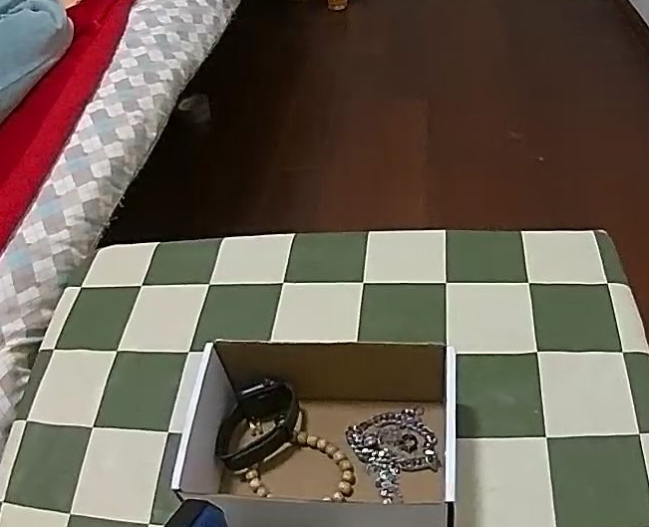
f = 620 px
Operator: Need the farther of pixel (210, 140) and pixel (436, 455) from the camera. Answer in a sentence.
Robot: In this photo, of pixel (210, 140) and pixel (436, 455), the more distant one is pixel (210, 140).
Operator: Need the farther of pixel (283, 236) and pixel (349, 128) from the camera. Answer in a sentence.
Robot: In this photo, of pixel (283, 236) and pixel (349, 128), the more distant one is pixel (349, 128).
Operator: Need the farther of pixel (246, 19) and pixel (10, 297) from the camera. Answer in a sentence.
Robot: In this photo, of pixel (246, 19) and pixel (10, 297), the more distant one is pixel (246, 19).
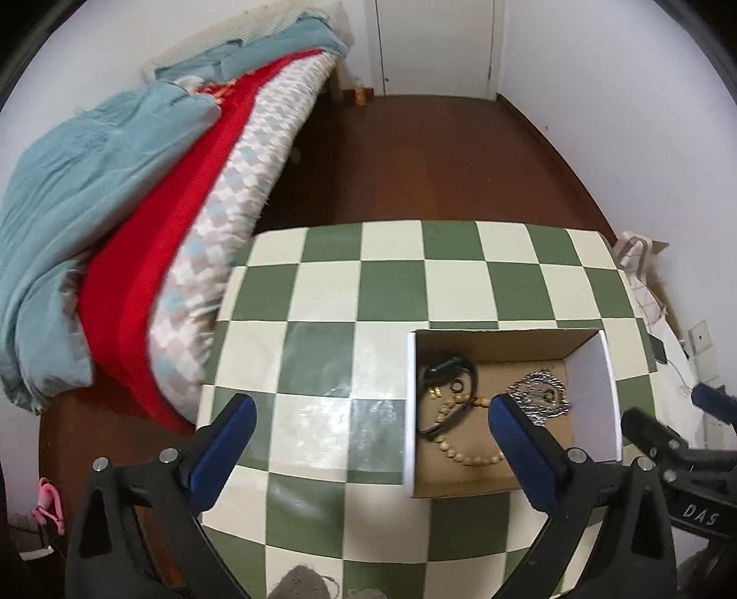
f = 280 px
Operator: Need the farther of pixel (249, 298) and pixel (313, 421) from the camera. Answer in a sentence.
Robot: In this photo, of pixel (249, 298) and pixel (313, 421), the more distant one is pixel (249, 298).
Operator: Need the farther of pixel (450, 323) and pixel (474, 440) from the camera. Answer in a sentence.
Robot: In this photo, of pixel (450, 323) and pixel (474, 440), the more distant one is pixel (450, 323).
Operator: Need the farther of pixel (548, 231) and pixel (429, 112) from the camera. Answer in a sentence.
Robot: In this photo, of pixel (548, 231) and pixel (429, 112), the more distant one is pixel (429, 112).
